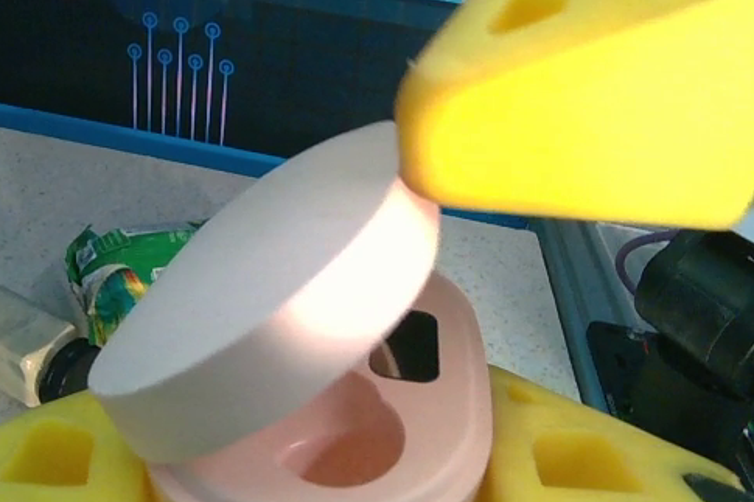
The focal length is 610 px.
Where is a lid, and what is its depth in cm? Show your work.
Location: (289, 285)
Endpoints: (115, 425), (408, 191)
Apparent size = √((408 − 115)² + (425 − 191)²) = 375 px
Real size ≈ 3.7 cm
Distance from the camera = focal length × real size / apparent size = 610 × 3.7 / 375 = 6.0 cm
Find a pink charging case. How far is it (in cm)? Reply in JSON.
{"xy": [238, 431], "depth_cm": 5.4}
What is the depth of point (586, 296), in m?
0.524
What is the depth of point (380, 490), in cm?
5.5
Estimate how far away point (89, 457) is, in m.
0.067
